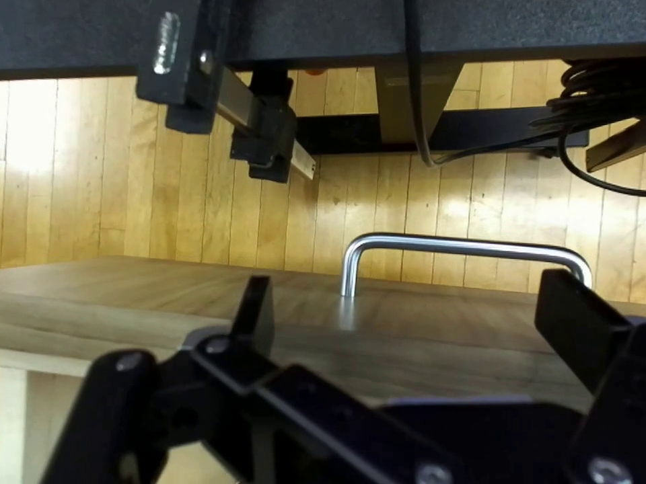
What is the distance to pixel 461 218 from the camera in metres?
0.938

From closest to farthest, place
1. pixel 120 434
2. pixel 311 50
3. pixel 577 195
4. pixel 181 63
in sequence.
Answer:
1. pixel 120 434
2. pixel 181 63
3. pixel 311 50
4. pixel 577 195

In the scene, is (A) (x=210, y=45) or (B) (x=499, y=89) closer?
(A) (x=210, y=45)

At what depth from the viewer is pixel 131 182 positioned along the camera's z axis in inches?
40.26

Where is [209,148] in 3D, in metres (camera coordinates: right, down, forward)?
(-0.233, -0.192, 0.999)

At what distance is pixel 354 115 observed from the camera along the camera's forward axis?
879 mm

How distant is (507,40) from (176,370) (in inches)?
6.19

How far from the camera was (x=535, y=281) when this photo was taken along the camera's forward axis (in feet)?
3.031

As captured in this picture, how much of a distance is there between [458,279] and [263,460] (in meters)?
0.888

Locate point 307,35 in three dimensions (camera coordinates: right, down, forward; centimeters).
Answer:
(-0.6, -7.9, 18.6)

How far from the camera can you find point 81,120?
1034mm

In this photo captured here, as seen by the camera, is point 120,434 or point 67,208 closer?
point 120,434

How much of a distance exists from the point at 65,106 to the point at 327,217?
61.4 cm

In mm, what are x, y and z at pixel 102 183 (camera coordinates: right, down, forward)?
(-469, -124, 1031)

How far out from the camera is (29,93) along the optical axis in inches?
41.21

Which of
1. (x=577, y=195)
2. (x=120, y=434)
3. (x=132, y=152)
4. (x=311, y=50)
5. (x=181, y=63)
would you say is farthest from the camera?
(x=132, y=152)

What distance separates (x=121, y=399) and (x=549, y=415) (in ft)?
0.262

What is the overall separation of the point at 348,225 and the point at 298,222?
101 millimetres

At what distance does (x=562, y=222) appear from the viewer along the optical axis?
3.001 ft

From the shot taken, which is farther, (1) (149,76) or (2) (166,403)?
(1) (149,76)

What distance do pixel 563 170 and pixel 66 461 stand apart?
3.212ft

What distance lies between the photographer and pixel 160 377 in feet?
0.354

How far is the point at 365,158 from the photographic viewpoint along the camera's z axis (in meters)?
0.960
